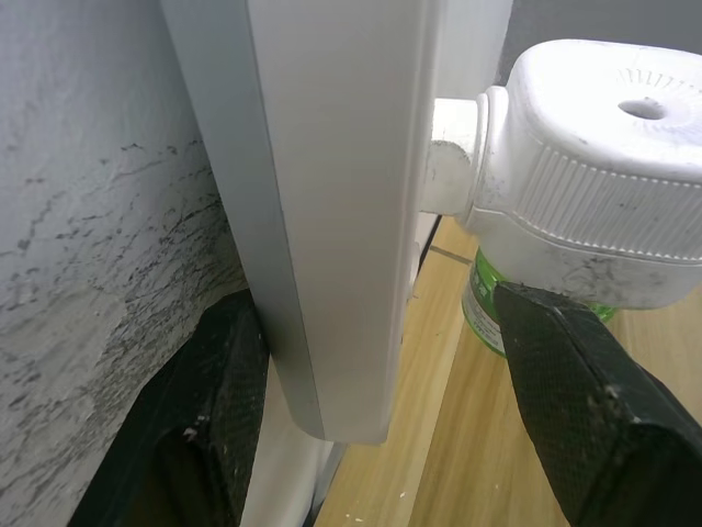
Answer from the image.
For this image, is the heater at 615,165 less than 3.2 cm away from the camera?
nope
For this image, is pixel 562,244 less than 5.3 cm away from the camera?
nope
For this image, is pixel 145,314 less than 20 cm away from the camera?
yep
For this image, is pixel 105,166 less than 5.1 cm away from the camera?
nope
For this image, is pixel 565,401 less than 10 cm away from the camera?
yep
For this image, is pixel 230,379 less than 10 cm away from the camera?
yep
